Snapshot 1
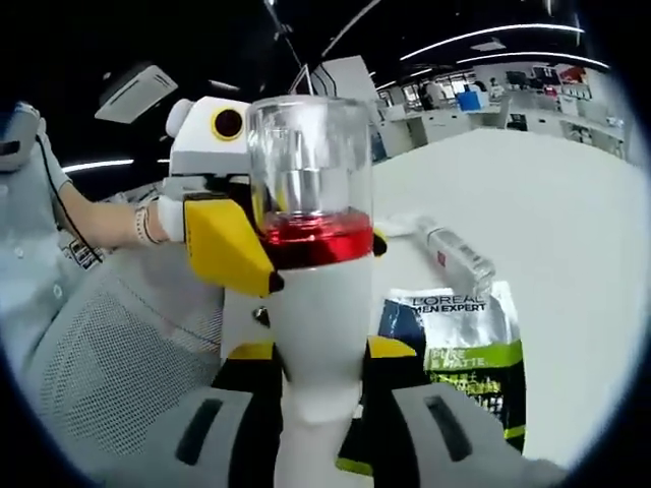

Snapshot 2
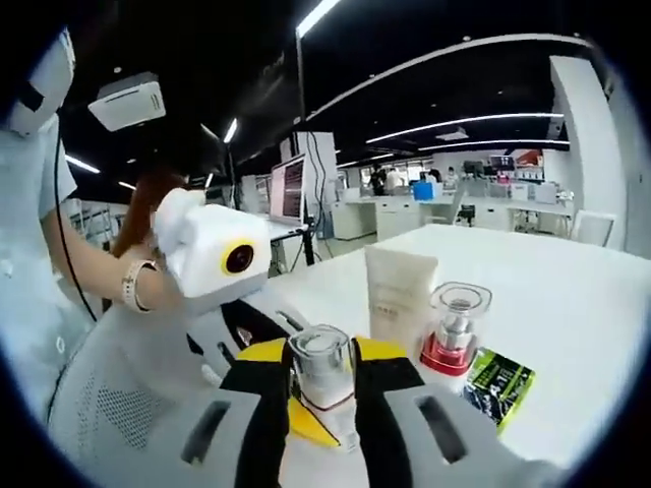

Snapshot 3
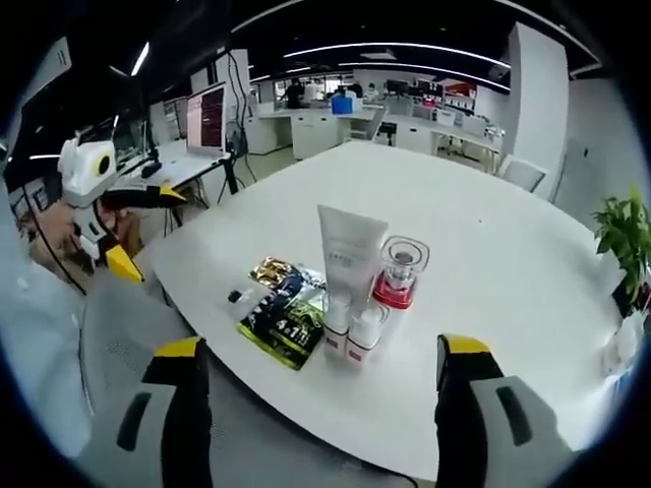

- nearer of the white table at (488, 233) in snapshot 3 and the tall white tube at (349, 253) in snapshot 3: the tall white tube
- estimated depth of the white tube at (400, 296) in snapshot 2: 13.6 cm
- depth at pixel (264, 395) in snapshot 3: 20.7 cm
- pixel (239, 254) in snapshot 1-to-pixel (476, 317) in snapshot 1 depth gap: 6.8 cm
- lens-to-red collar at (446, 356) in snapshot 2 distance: 10.3 cm
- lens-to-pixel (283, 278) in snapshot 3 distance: 36.1 cm
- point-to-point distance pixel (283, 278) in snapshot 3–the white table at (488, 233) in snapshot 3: 50.4 cm
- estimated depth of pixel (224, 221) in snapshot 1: 6.1 cm
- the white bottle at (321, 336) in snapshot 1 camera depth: 7.0 cm
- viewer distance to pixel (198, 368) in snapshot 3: 6.8 cm
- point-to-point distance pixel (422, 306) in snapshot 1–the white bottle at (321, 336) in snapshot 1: 12.7 cm
